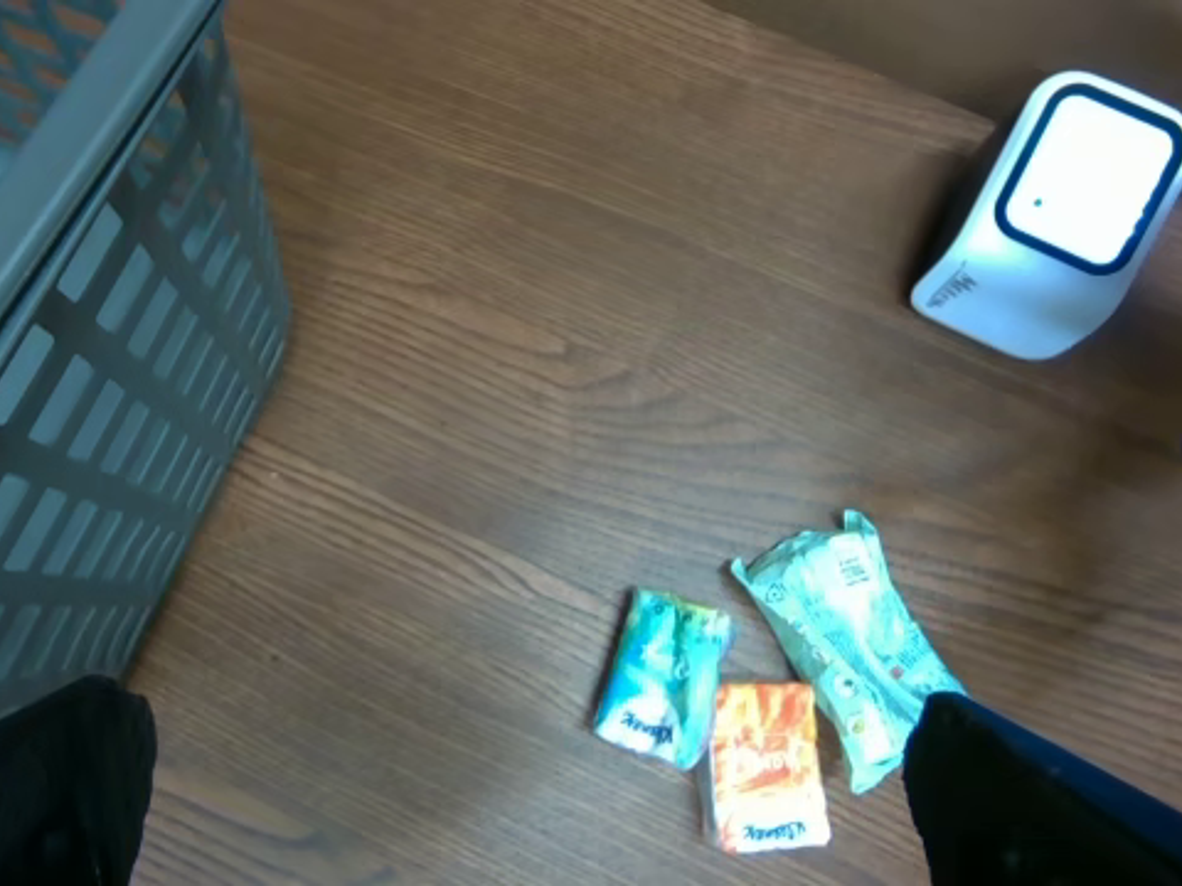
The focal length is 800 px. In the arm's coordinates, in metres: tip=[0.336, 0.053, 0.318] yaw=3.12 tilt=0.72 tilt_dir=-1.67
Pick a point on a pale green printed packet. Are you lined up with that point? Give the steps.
Pale green printed packet: at (818, 582)
Going straight down, the gripper lands at: (476, 675)
Gap right in the image ~ 0.172 m
Gap up in the image ~ 0.048 m
Image right, in the arm's axes = (cos(yaw), sin(yaw)) = (cos(3.12), sin(3.12)) = (-1.000, 0.022)
Image up, in the arm's axes = (-sin(yaw), cos(yaw)) = (-0.022, -1.000)
Move = gap right * image right + gap up * image up = 0.172 * (-1.000, 0.022) + 0.048 * (-0.022, -1.000) = (-0.173, -0.044) m
New position = tip + move = (0.336, 0.053) + (-0.173, -0.044) = (0.163, 0.009) m
Distance to move = sqrt((-0.173)**2 + (-0.044)**2) = 0.179 m
Lined up (within 0.02 m)? 0.179 >= 0.02, so no
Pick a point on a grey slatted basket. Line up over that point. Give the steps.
Grey slatted basket: at (13, 306)
Going straight down, the gripper lands at: (476, 675)
Gap right in the image ~ -0.101 m
Gap up in the image ~ 0.077 m
Image right, in the arm's axes = (cos(yaw), sin(yaw)) = (cos(3.12), sin(3.12)) = (-1.000, 0.022)
Image up, in the arm's axes = (-sin(yaw), cos(yaw)) = (-0.022, -1.000)
Move = gap right * image right + gap up * image up = -0.101 * (-1.000, 0.022) + 0.077 * (-0.022, -1.000) = (0.099, -0.079) m
New position = tip + move = (0.336, 0.053) + (0.099, -0.079) = (0.435, -0.026) m
Distance to move = sqrt(0.099**2 + (-0.079)**2) = 0.127 m
Lined up before moving (within 0.02 m)? 0.127 >= 0.02, so no
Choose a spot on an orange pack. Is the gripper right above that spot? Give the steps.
Orange pack: at (769, 796)
Going straight down, the gripper lands at: (476, 675)
Gap right in the image ~ 0.138 m
Gap up in the image ~ -0.053 m
Image right, in the arm's axes = (cos(yaw), sin(yaw)) = (cos(3.12), sin(3.12)) = (-1.000, 0.022)
Image up, in the arm's axes = (-sin(yaw), cos(yaw)) = (-0.022, -1.000)
Move = gap right * image right + gap up * image up = 0.138 * (-1.000, 0.022) + (-0.053) * (-0.022, -1.000) = (-0.137, 0.056) m
New position = tip + move = (0.336, 0.053) + (-0.137, 0.056) = (0.199, 0.109) m
Distance to move = sqrt((-0.137)**2 + 0.056**2) = 0.148 m
Lined up (within 0.02 m)? 0.148 >= 0.02, so no
